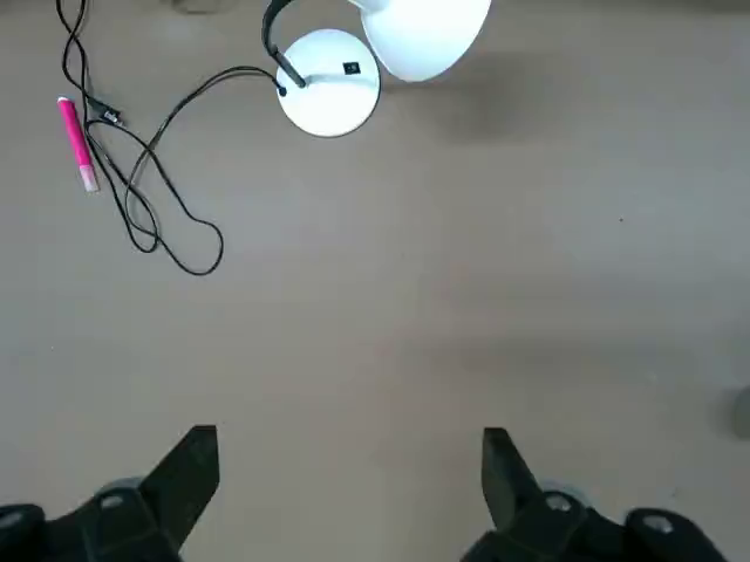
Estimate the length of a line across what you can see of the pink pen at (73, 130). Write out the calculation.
Real span ≈ 13.0 cm
Edges: (63, 97), (94, 191)
Span in pixels = √((94 − 63)² + (191 − 97)²) = 99 px
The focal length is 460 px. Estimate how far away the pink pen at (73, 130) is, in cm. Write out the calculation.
Distance = focal length × real span ÷ span in pixels = 460 × 13.0 ÷ 99 = 60.4 cm
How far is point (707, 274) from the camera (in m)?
0.613
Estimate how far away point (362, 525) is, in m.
0.671
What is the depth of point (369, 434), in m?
0.657
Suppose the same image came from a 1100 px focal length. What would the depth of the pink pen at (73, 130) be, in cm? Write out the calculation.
Distance = focal length × real span ÷ span in pixels = 1100 × 13.0 ÷ 99 = 144.4 cm
